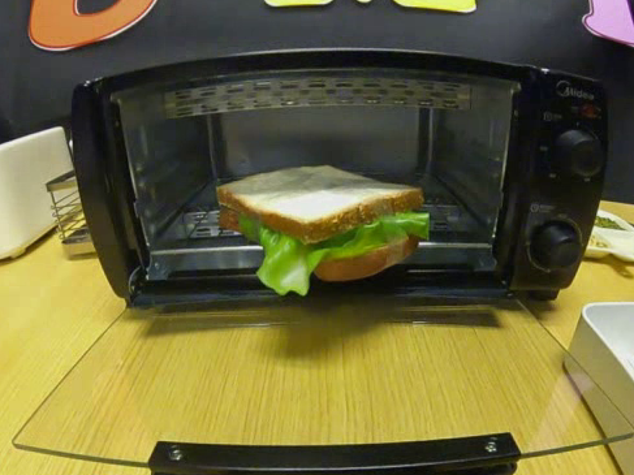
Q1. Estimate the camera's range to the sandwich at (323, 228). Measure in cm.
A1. 20.7 centimeters

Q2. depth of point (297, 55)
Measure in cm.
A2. 20.7 centimeters

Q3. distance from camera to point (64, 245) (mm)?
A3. 393 millimeters

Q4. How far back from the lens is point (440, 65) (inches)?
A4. 8.2 inches

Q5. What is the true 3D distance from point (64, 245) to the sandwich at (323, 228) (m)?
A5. 0.332 meters

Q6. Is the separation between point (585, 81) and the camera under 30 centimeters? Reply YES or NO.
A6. YES

